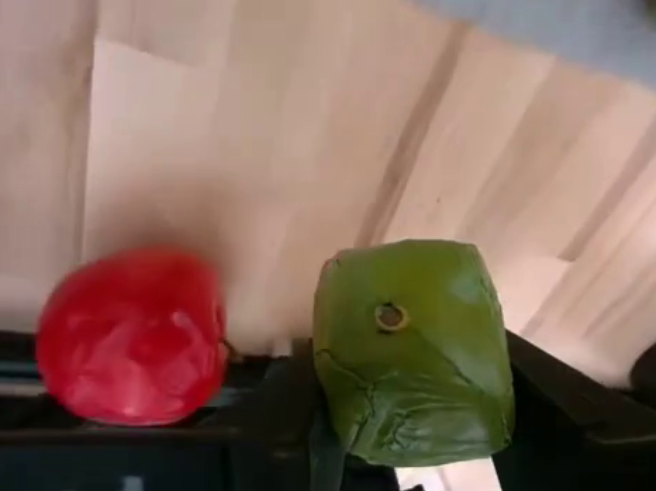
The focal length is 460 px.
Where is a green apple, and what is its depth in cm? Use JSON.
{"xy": [410, 349], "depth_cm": 7.2}
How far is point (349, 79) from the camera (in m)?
0.20
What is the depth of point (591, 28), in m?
0.20
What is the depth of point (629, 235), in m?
0.29
